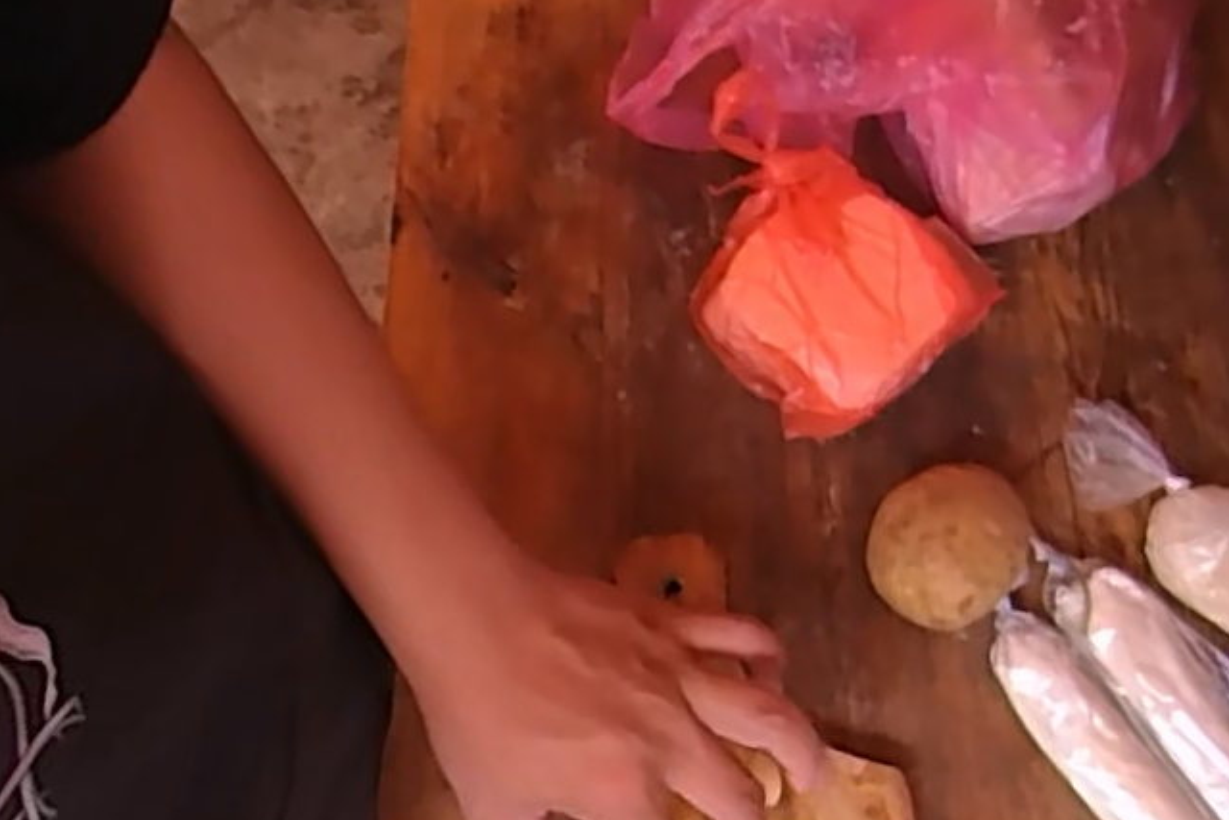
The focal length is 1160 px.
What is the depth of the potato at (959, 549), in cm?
51.6
